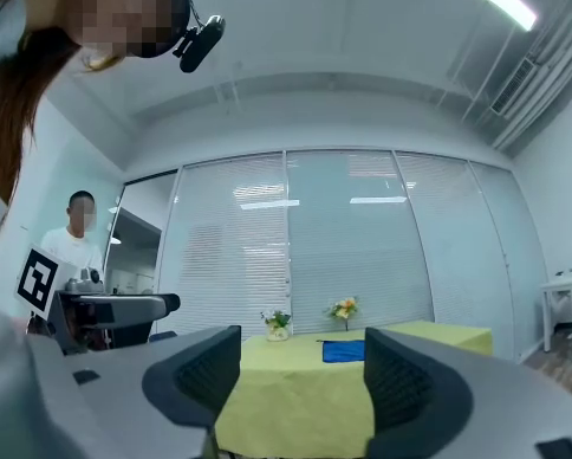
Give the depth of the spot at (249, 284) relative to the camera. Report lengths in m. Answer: 1.229 metres
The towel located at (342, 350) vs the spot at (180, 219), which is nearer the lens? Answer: the towel located at (342, 350)
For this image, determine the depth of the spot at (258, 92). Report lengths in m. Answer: 2.096 metres
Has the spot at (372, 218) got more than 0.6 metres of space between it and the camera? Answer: yes
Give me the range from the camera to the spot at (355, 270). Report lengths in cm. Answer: 119.2 centimetres
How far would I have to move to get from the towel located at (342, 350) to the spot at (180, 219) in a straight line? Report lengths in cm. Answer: 159.5 centimetres
